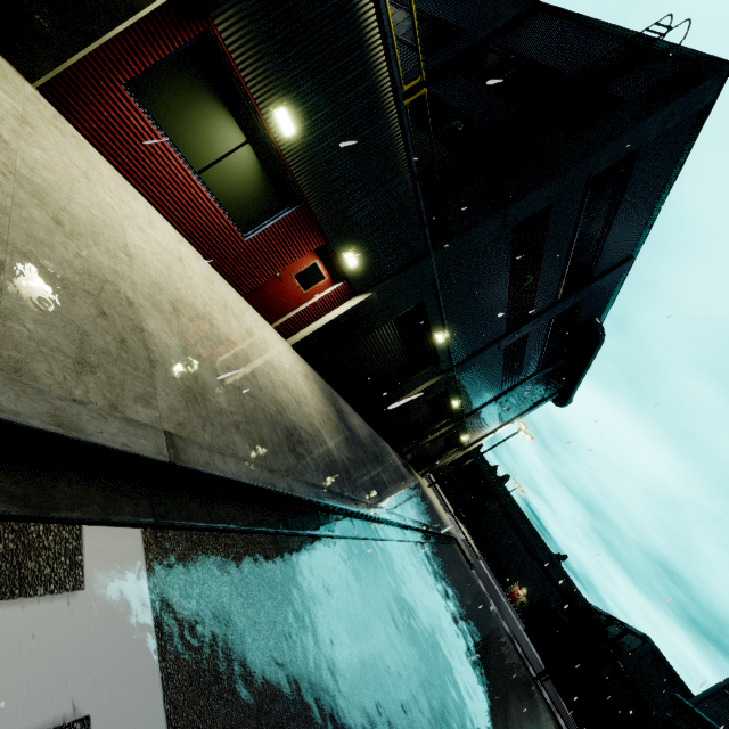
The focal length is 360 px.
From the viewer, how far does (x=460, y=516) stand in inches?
2020

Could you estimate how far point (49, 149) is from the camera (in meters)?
4.15

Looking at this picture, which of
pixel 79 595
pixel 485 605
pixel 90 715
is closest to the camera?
pixel 90 715

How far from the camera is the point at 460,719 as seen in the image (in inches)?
260

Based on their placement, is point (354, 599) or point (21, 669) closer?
point (21, 669)

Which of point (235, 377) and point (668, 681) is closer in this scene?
point (235, 377)

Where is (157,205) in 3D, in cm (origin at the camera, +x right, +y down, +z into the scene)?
(-373, -287, 657)

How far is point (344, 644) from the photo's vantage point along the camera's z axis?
440 cm

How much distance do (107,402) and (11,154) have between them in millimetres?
2748

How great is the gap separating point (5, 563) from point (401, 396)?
636 inches

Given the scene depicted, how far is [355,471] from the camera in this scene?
919cm

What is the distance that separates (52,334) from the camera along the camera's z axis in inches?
103

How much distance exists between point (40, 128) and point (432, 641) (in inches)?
421

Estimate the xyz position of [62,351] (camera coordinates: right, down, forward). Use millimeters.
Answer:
(-2158, -93, 2602)

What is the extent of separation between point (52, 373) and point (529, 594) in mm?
80922

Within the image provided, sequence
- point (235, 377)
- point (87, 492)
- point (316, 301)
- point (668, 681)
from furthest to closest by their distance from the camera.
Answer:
point (668, 681)
point (316, 301)
point (235, 377)
point (87, 492)

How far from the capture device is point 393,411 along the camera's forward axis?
1792 centimetres

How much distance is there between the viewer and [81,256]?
3504 millimetres

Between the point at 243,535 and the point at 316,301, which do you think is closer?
the point at 243,535

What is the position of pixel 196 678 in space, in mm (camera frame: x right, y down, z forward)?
(-1114, 2080, 2416)

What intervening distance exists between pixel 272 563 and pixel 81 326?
2989mm

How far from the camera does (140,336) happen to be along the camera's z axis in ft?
12.0

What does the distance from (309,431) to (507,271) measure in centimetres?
1009
